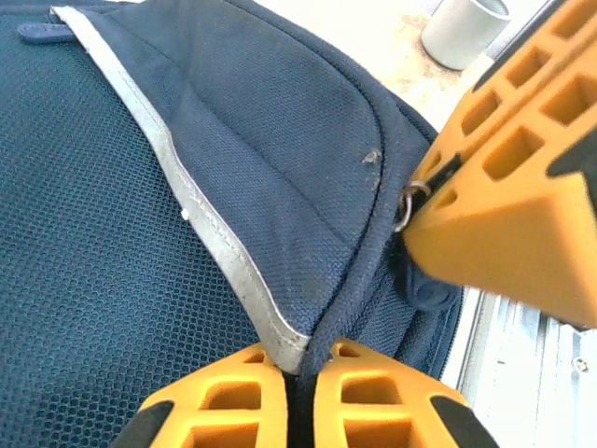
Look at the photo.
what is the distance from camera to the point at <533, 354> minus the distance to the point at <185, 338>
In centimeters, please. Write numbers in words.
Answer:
Fourteen centimetres.
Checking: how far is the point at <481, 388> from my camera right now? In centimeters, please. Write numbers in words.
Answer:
Twenty-four centimetres.
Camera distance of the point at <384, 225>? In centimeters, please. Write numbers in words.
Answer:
Seven centimetres.
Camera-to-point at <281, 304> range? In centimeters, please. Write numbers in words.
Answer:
Seven centimetres.
